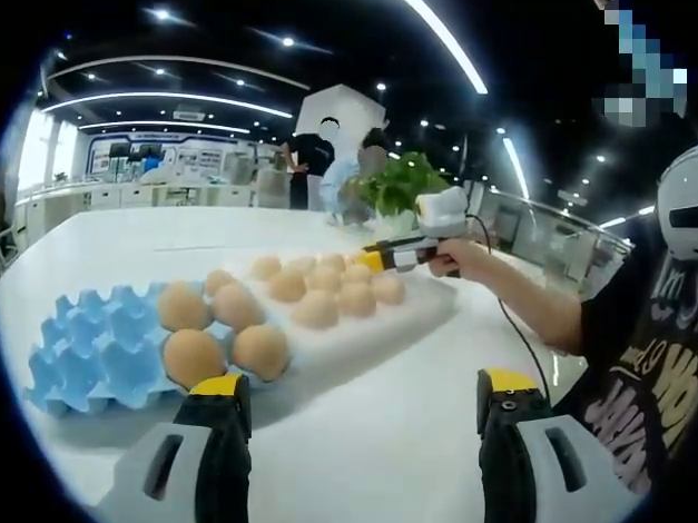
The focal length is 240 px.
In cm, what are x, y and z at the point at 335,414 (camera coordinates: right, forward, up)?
(-1.0, 14.0, -10.7)

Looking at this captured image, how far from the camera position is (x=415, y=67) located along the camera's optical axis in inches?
93.06

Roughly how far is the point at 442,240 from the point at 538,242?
563.1cm

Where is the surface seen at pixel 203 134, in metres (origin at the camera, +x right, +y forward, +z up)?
(-3.592, 4.330, 3.118)

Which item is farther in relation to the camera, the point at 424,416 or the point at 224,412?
the point at 424,416

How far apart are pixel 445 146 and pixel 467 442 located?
16.405ft

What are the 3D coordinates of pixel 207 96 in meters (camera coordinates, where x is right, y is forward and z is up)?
(-2.958, 3.305, 3.415)

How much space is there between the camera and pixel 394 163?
769mm

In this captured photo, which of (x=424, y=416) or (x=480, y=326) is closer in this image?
(x=424, y=416)

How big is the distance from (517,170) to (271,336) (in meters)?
5.310

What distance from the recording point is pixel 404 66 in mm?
2413

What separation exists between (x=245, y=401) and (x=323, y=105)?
4.016 m

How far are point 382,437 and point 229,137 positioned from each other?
622.7 centimetres

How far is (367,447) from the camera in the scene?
0.375 ft

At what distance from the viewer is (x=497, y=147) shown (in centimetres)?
333.7

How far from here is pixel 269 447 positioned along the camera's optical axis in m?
0.102

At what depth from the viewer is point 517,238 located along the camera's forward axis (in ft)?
14.658

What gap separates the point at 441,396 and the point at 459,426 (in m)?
0.036

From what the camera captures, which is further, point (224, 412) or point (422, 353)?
point (422, 353)

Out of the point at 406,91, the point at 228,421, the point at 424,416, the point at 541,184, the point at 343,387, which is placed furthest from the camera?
the point at 541,184

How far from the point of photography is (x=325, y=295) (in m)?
0.213

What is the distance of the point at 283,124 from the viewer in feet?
14.707

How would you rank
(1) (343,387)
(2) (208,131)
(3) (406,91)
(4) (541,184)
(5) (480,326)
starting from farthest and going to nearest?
(2) (208,131) > (4) (541,184) > (3) (406,91) > (5) (480,326) > (1) (343,387)
